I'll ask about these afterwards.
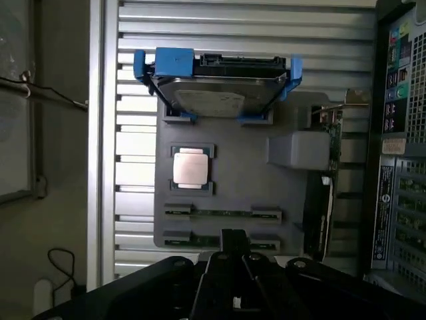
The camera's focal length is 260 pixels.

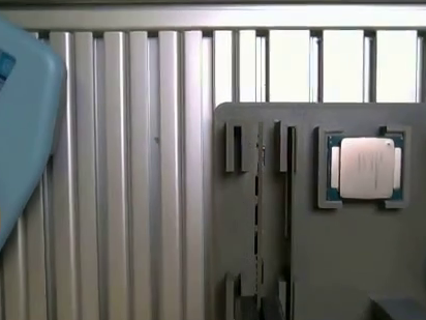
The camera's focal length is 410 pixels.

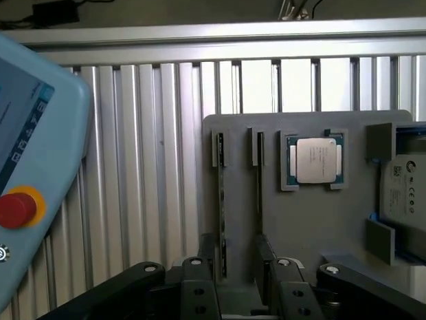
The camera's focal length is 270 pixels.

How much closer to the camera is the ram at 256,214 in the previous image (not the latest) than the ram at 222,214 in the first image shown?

0.04 meters

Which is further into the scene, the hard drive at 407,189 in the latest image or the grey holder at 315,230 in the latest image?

The grey holder

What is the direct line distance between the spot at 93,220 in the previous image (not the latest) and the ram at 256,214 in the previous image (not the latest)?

0.12 meters

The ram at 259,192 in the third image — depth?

0.25 meters

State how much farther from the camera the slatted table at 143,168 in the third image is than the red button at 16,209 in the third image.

0.06 meters

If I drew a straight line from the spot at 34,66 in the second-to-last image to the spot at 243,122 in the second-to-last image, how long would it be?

0.14 meters

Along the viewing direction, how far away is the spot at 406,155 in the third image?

0.23 meters

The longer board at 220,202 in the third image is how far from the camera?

0.25 meters

